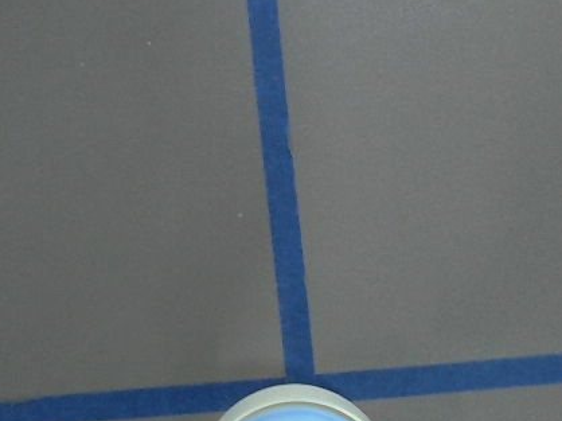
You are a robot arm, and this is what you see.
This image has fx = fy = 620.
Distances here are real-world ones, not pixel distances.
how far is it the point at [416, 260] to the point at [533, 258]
~0.038 meters

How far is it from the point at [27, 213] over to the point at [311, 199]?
About 0.094 meters apart.

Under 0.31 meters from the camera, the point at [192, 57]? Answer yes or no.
Yes.

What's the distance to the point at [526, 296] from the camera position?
The depth is 0.211 meters.

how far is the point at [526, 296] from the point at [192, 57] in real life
approx 0.136 meters

